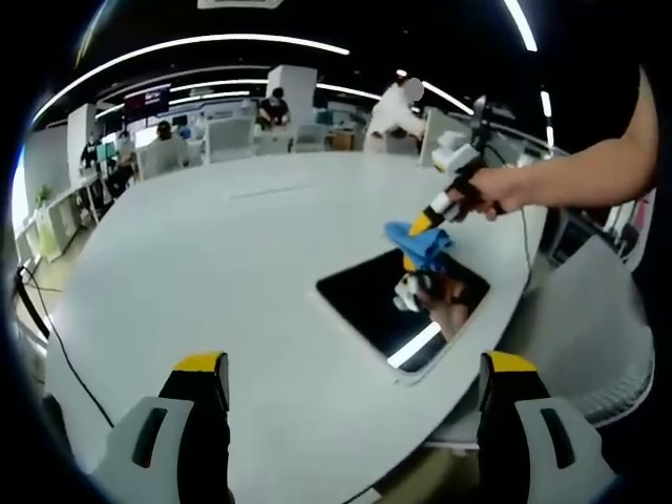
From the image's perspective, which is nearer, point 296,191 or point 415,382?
point 415,382

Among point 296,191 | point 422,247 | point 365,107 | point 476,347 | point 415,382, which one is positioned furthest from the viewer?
point 365,107

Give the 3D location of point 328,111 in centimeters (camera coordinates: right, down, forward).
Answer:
(-38.0, -278.9, 363.6)

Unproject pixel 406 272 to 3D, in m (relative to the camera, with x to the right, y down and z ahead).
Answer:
(0.085, 0.023, 0.313)

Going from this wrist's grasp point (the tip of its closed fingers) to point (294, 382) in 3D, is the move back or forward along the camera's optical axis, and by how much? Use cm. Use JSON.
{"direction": "forward", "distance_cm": 4.4}

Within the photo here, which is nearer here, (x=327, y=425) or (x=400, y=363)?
(x=327, y=425)

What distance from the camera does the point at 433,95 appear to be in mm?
4286

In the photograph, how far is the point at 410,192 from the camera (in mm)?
685

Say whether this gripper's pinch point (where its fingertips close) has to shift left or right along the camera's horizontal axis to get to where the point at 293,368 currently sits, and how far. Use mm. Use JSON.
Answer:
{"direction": "left", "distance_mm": 47}

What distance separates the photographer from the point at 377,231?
0.419 m

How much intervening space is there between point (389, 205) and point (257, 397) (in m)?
0.504

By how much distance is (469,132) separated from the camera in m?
1.301

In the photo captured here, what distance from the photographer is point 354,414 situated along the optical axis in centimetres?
15.0

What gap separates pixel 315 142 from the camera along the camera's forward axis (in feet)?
9.661

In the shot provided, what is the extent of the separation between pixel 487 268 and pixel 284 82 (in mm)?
5794

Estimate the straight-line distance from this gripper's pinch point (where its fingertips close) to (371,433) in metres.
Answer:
0.094

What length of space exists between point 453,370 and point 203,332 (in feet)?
0.868

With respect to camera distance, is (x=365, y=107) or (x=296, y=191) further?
(x=365, y=107)

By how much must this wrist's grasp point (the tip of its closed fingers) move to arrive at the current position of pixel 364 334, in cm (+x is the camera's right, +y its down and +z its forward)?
(2.0, 2.9, 9.3)

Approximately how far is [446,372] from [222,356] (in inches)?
7.87

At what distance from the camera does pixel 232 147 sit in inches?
62.37

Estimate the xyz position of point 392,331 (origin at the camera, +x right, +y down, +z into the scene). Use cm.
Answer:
(4.7, 7.9, 22.4)

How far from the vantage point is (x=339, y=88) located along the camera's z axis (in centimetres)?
447.8

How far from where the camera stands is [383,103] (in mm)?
1465

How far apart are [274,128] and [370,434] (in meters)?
3.361

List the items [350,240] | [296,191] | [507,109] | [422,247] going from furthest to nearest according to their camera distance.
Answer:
[507,109]
[296,191]
[350,240]
[422,247]

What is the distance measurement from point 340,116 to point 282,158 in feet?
16.097
